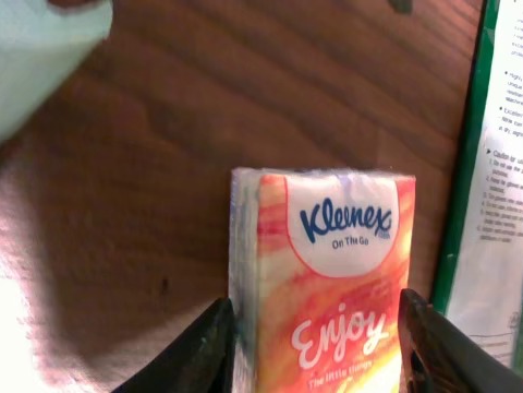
Is the fingertip distance to the Kleenex pack at pixel (x=328, y=240) shorter than 6.4 centimetres? Yep
